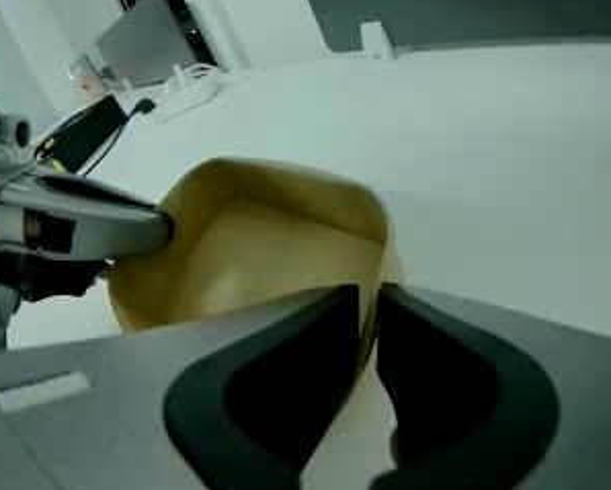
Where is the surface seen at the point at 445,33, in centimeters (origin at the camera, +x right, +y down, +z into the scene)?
(16.8, -25.0, 28.7)

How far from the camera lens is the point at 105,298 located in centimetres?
30.2

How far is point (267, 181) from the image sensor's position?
0.636ft

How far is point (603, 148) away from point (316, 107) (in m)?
0.310

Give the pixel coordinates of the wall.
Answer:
(384, 263)

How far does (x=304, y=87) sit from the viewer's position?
0.414 m

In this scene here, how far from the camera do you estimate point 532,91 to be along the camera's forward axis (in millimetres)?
210

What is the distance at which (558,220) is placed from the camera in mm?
149

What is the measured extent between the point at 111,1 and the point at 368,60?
1.560m

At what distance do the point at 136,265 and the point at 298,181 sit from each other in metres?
0.119

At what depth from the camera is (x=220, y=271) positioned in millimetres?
209

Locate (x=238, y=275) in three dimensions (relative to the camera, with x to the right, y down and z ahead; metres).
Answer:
(-0.041, 0.020, 0.202)

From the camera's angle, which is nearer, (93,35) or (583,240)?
(583,240)

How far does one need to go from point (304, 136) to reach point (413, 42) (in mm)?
198

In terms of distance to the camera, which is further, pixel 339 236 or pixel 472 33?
pixel 472 33

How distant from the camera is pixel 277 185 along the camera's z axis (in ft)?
0.625

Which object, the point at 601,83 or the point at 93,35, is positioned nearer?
the point at 601,83

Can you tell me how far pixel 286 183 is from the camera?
18.4 cm
